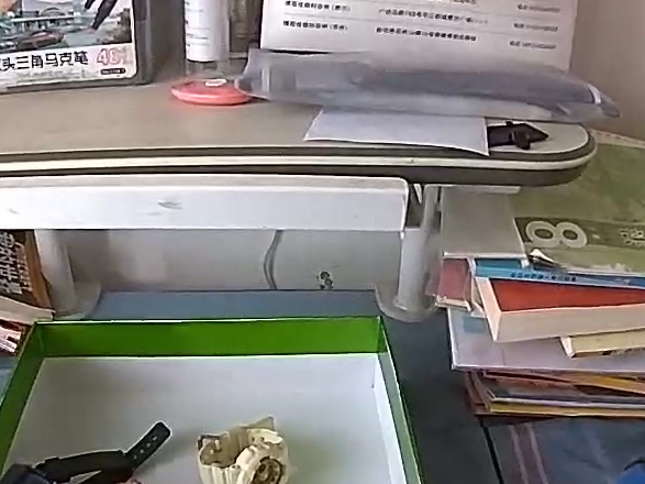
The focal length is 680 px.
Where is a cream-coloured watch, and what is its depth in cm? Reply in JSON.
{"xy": [241, 464], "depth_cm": 42.8}
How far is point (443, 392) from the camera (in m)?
0.54
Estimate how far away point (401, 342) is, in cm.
60.6
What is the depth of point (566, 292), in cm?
43.8
